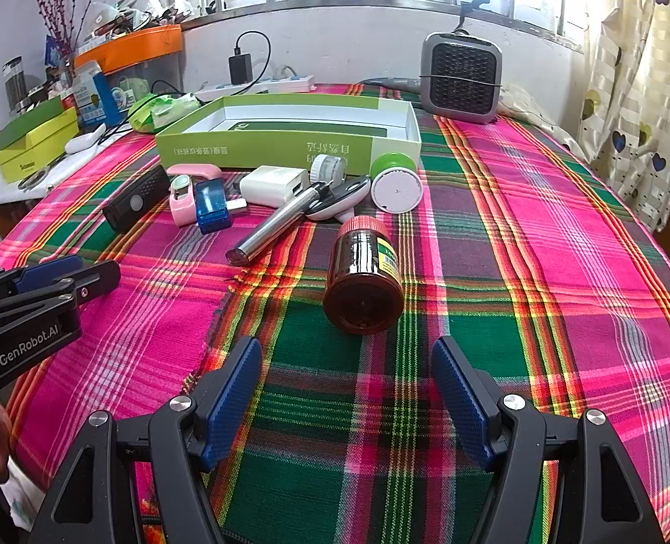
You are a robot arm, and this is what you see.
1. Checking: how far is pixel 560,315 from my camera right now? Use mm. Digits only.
128
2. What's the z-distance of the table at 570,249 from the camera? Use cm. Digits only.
17
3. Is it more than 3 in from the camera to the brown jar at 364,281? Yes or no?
yes
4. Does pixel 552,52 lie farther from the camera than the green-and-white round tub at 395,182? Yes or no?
yes
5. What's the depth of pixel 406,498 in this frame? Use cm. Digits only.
8
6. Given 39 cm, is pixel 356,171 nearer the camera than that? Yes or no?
yes
